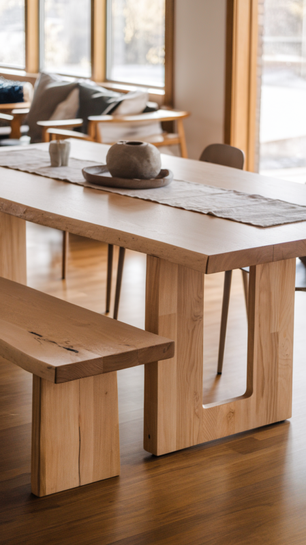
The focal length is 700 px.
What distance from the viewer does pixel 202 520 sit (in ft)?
5.70

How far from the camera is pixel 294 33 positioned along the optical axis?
4570 mm

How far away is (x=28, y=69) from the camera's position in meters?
7.57

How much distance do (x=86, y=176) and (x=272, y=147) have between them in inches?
105

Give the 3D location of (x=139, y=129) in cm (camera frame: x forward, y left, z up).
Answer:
(495, 10, 101)

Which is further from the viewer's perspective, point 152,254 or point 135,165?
point 135,165

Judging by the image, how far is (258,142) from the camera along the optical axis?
4953mm

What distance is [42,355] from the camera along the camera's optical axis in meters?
1.69

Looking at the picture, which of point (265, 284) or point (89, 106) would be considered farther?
point (89, 106)

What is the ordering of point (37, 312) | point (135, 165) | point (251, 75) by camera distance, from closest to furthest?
point (37, 312), point (135, 165), point (251, 75)

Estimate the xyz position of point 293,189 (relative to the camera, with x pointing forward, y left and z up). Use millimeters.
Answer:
(2535, -508, 302)

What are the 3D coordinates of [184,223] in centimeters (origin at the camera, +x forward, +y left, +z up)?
(201, -9, 14)

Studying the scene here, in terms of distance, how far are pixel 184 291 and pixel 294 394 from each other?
2.37 ft

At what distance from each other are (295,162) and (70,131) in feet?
5.20

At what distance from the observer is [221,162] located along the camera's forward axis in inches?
127

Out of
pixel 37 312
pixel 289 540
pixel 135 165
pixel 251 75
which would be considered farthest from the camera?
pixel 251 75

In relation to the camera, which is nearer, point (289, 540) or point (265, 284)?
point (289, 540)

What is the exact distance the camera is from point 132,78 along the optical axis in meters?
6.17

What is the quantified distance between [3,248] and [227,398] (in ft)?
3.99

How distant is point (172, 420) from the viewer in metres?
2.05

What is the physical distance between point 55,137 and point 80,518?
146 inches

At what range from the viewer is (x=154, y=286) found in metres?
1.98

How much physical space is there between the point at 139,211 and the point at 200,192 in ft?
1.15
